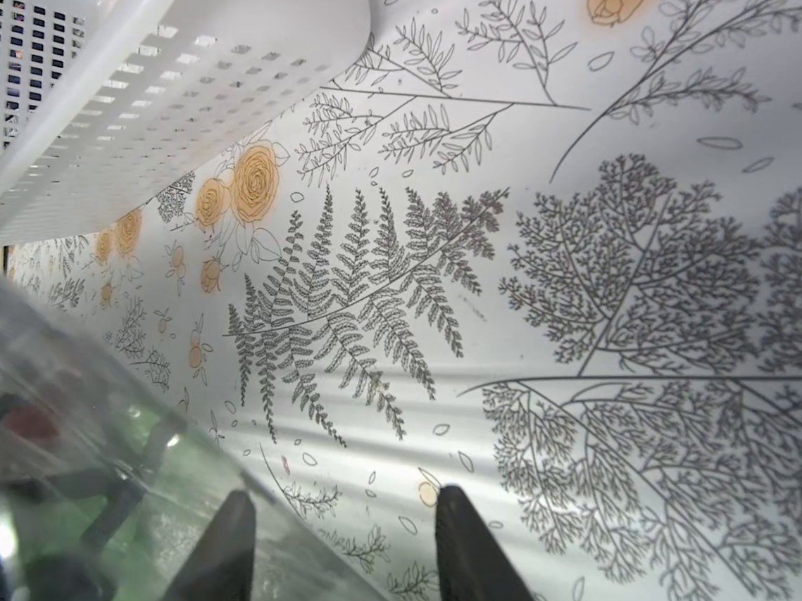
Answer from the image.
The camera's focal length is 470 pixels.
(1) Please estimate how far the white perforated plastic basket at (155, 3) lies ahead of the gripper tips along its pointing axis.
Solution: ~5.8 centimetres
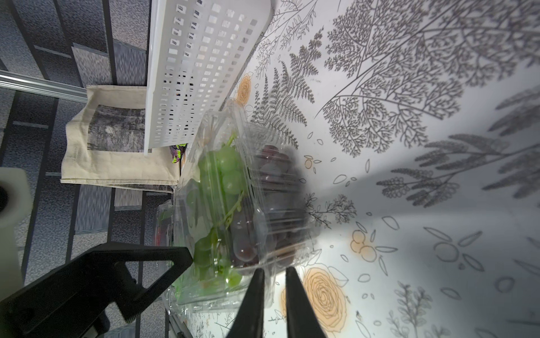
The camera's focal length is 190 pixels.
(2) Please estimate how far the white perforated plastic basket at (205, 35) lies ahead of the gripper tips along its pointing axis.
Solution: ~16.4 centimetres
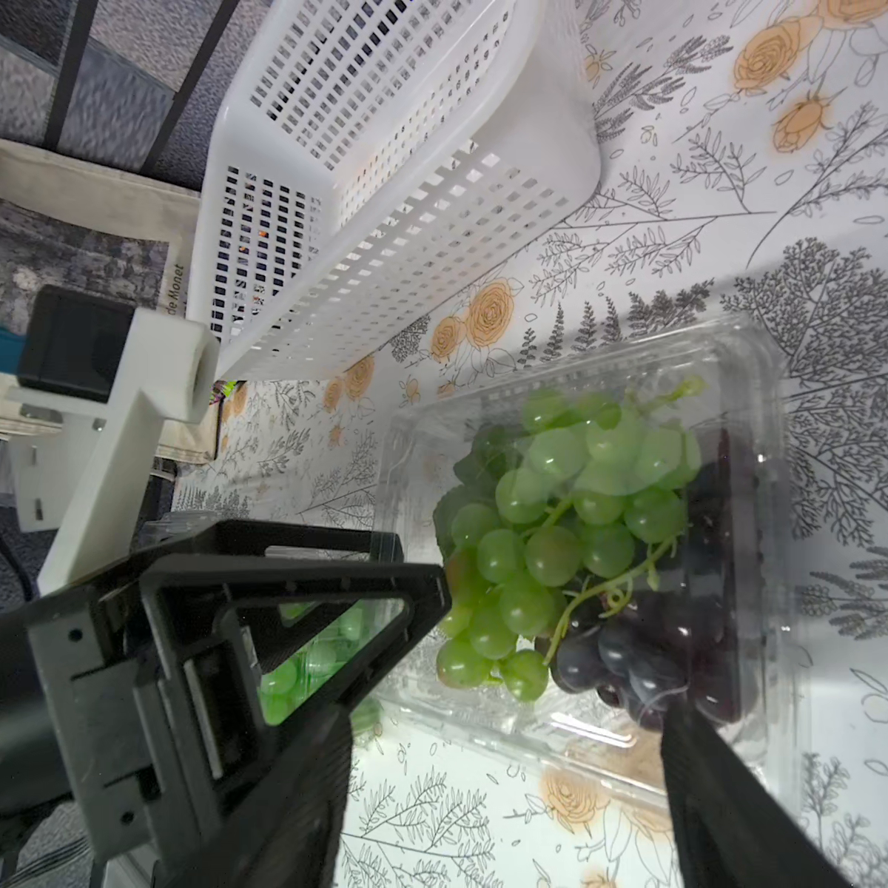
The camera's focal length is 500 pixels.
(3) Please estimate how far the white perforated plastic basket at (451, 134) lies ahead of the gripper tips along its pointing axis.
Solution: ~14.4 centimetres
